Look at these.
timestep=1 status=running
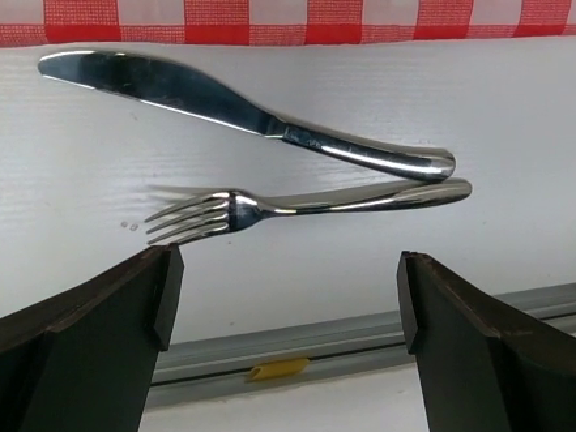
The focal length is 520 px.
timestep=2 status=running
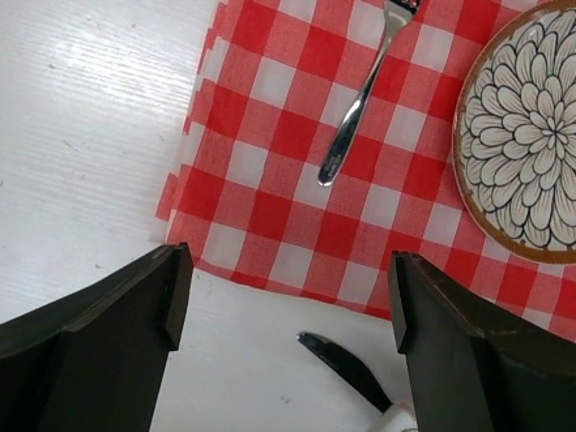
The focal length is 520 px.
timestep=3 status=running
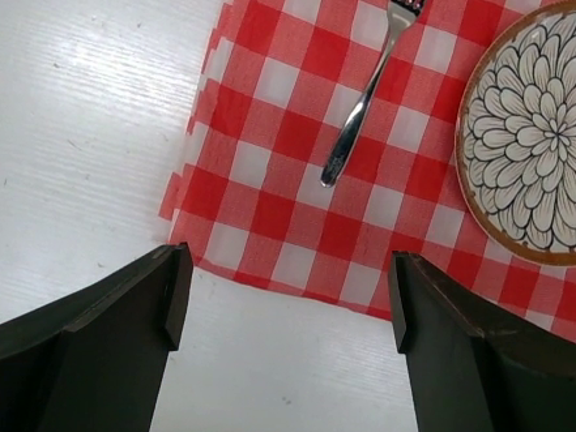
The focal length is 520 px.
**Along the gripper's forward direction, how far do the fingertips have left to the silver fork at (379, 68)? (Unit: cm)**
24.2

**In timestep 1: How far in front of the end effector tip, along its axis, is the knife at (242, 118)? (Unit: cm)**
11.7

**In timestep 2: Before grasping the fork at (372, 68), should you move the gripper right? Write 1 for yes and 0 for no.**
1

